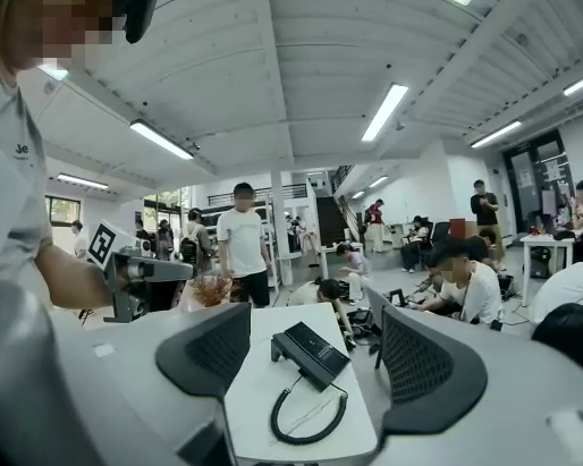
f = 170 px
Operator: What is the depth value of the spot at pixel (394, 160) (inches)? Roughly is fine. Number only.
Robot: 139
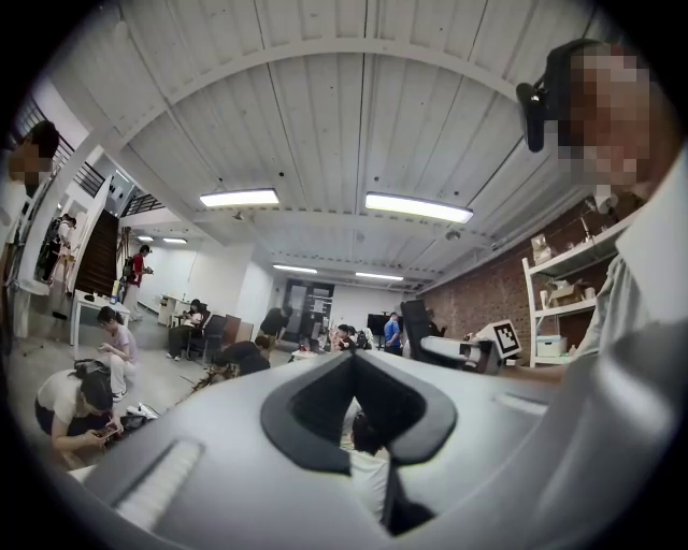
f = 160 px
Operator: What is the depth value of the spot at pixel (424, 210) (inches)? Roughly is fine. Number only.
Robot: 61
